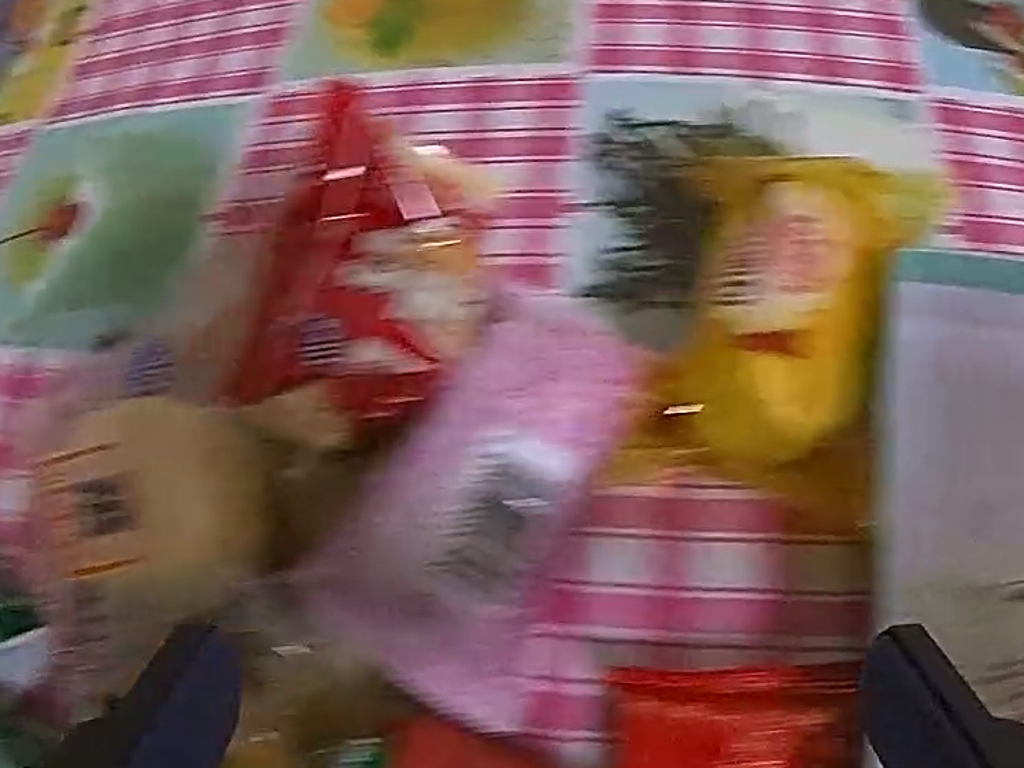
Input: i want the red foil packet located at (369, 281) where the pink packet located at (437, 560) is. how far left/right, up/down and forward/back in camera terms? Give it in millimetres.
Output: right: 14, down: 59, forward: 2
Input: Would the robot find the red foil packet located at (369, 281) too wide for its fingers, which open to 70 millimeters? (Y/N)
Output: N
